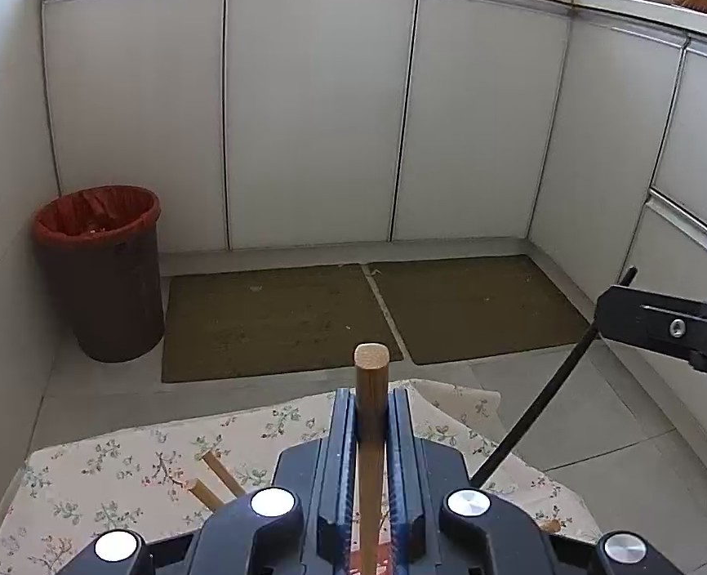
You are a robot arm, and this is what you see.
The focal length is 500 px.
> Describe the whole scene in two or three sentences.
A black gripper holds an upright wooden stick above a pale cloth with a floral print. Behind it, two brown mats lie on a tiled floor in front of plain, pale cabinet-like panels. A dark bin with a red liner stands at the left, and a black rod with a bracket reaches in from the right.
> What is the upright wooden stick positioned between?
The gripper's two jaws
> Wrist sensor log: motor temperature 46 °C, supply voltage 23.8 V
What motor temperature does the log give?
46 °C
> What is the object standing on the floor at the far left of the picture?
A dark bin with a red liner
> How far away from the viewer does pixel (11, 297) sit? Reply in plain English.
The depth at pixel (11, 297) is 76 cm.
